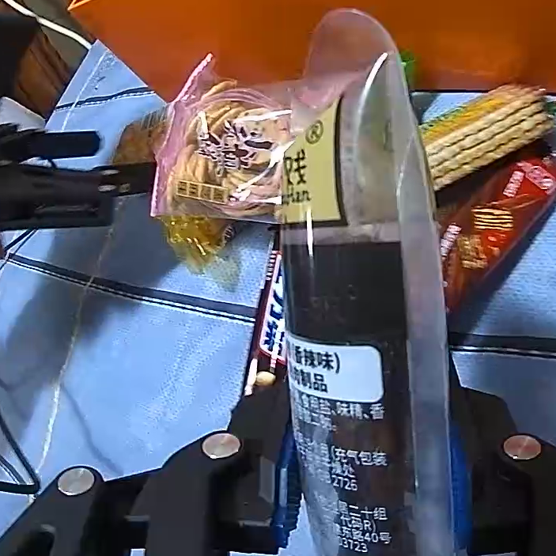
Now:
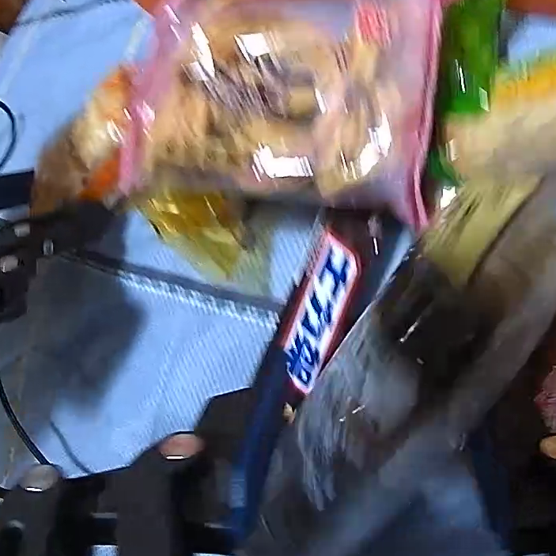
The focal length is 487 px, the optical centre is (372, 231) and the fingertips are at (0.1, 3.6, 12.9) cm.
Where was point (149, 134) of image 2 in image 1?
[170, 177]
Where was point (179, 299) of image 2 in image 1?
[186, 310]
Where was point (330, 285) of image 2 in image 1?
[282, 284]
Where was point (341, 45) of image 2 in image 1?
[289, 118]
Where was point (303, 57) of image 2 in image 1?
[265, 128]
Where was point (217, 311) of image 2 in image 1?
[216, 317]
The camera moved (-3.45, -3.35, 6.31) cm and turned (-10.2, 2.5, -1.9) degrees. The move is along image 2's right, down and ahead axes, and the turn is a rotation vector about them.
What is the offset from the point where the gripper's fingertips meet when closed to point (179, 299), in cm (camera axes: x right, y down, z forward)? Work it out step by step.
In image 1: (186, 310)
Lens distortion: noticeable, but triangulation still works here
Corrected for the turn = (186, 310) rotated by (10.2, -2.5, 1.9) degrees = (162, 217)
Disparity in y = 217 − 299 = -82 px
Pixels from centre = 217 − 231 = -14 px
Depth = (focal length × move down − pixels from centre × move ahead) ÷ disparity = (487 × (-3.35) − (-14) × 6.31) ÷ (-82) = (-1631.45 − (-88.34)) ÷ (-82) = -1543.11 ÷ (-82) = 18.8 cm
Right of the camera ≈ -7.9 cm
Down from the camera ≈ 2.8 cm
From the fingertips = (right, down, depth) − fingertips = (-7.9, 2.8, 18.8) − (0.1, 3.6, 12.9) = (-8.0, -0.8, 5.9) cm
Is that point where the fingertips would close? no
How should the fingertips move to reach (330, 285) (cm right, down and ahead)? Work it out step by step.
In image 1: (282, 284)
Lens distortion: small
Corrected for the turn = (282, 284) rotated by (10.2, -2.5, 1.9) degrees = (260, 194)
Disparity in y = 194 − 285 = -91 px
Pixels from centre = 194 − 231 = -37 px
Depth = (focal length × move down − pixels from centre × move ahead) ÷ disparity = (487 × (-3.35) − (-37) × 6.31) ÷ (-91) = (-1631.45 − (-233.47)) ÷ (-91) = -1397.98 ÷ (-91) = 15.4 cm
Right of the camera = (x − centre x) × depth ÷ focal length = (330 − 372) × 15.4 ÷ 487 = -1.3 cm
Down from the camera = (y − centre y) × depth ÷ focal length = (285 − 231) × 15.4 ÷ 487 = 1.7 cm
From the fingertips = (right, down, depth) − fingertips = (-1.3, 1.7, 15.4) − (0.1, 3.6, 12.9) = (-1.4, -1.9, 2.5) cm
Is that point where the fingertips would close? no
